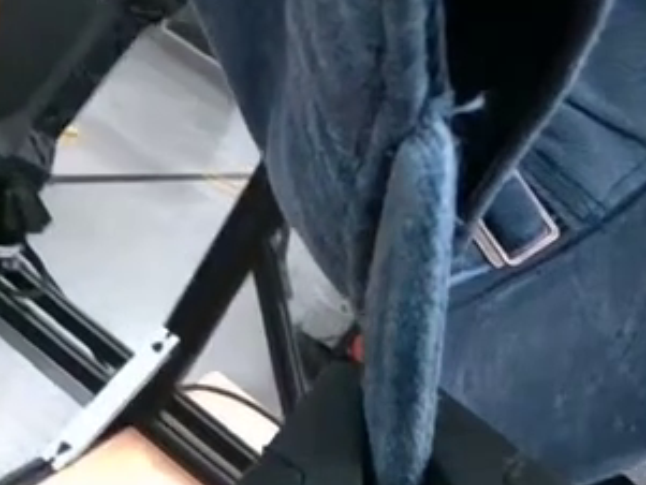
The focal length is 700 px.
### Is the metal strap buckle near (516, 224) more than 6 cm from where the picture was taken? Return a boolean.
True

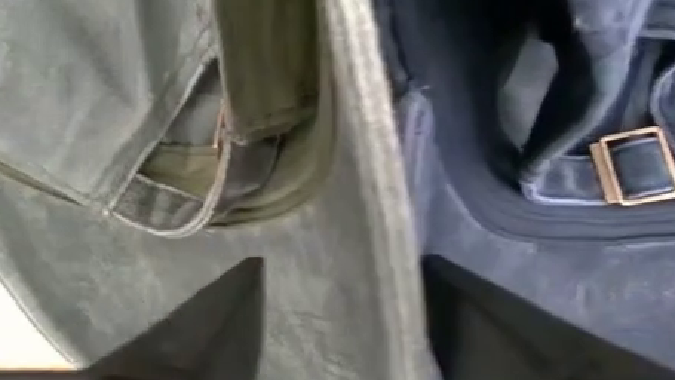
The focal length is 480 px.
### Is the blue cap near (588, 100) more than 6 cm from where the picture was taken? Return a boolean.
True

